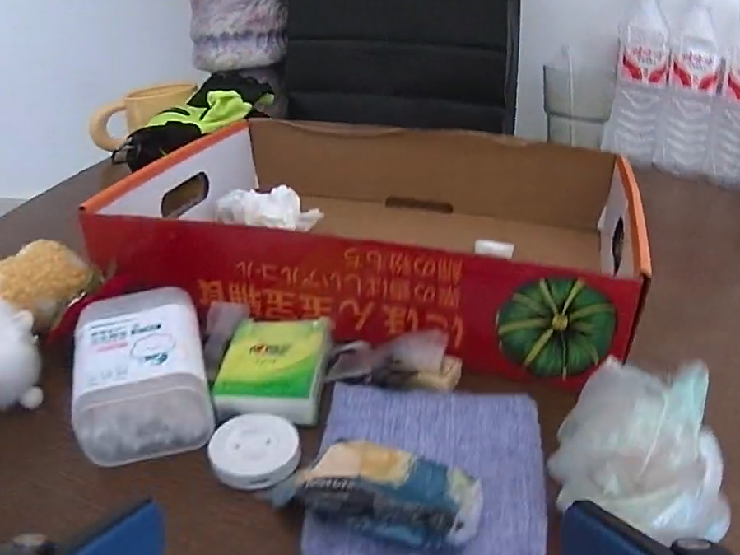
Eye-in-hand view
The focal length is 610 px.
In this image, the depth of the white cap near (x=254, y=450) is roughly 26.2 cm.
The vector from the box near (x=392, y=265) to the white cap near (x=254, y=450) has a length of 10.9 cm.
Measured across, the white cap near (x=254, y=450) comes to 4.1 cm.
